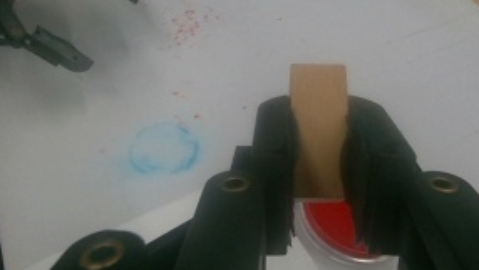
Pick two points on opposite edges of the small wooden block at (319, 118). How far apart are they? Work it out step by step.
Actual size ≈ 3.5 cm
Opposite edges: (319, 66), (319, 198)
Apparent size = 198 - 66 = 132 px
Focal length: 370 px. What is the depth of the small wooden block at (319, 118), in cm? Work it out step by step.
Distance = focal length × actual size / apparent size = 370 × 3.5 / 132 = 9.8 cm
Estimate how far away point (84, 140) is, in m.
0.261
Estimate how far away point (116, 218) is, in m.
0.230
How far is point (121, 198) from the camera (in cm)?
23.9
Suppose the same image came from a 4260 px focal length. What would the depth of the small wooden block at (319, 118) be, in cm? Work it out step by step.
Distance = focal length × actual size / apparent size = 4260 × 3.5 / 132 = 113.0 cm
